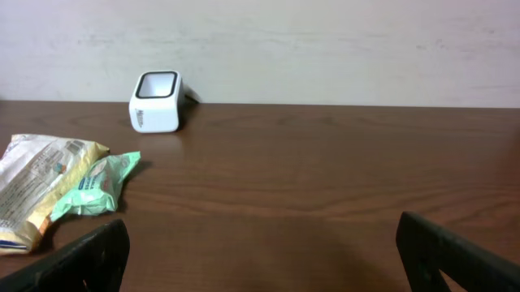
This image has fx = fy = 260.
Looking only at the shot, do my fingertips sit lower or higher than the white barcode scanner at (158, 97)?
lower
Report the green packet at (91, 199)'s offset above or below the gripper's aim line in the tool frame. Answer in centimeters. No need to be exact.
11 cm down
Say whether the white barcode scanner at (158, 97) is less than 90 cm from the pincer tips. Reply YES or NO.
YES
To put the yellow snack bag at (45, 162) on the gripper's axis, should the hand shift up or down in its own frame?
down
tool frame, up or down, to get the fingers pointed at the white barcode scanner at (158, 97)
down
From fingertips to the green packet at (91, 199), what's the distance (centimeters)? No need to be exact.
29 cm
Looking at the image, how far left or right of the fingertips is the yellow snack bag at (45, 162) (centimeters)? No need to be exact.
27 cm left
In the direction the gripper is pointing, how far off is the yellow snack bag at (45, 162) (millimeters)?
216 mm
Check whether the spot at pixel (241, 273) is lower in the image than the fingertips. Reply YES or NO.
YES
